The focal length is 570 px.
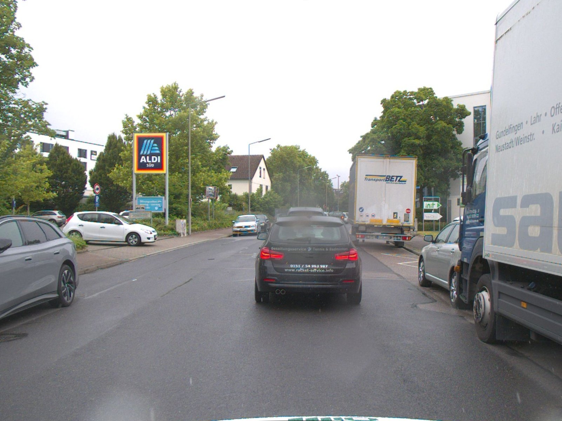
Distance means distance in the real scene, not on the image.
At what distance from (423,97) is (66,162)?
155ft

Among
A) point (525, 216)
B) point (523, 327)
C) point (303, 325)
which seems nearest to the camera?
point (525, 216)

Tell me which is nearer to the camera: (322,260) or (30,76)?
(322,260)

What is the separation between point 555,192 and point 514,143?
1.21 meters

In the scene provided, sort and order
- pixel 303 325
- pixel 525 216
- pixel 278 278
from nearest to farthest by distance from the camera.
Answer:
1. pixel 525 216
2. pixel 303 325
3. pixel 278 278

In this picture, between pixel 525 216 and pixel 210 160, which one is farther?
pixel 210 160

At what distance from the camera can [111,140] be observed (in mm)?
76573

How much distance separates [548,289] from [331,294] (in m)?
4.23

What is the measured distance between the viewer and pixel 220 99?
125 ft

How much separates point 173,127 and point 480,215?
136 feet

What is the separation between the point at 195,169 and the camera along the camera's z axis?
46934 mm

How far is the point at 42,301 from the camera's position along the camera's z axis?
9026mm

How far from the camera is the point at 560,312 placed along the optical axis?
4.88 m

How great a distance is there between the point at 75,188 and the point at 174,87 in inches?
1390

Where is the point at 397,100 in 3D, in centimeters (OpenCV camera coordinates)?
(1161, -1047, 5620)

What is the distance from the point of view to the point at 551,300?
5055mm

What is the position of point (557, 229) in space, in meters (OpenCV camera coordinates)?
(2.37, 0.16, 4.78)

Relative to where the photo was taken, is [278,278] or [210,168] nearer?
[278,278]

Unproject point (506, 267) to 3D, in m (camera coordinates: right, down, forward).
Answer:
(2.51, 0.60, 6.24)

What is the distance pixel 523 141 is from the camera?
5.64 meters

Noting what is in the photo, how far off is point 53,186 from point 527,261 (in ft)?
251

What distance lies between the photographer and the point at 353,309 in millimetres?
8876

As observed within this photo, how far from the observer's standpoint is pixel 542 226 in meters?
5.07
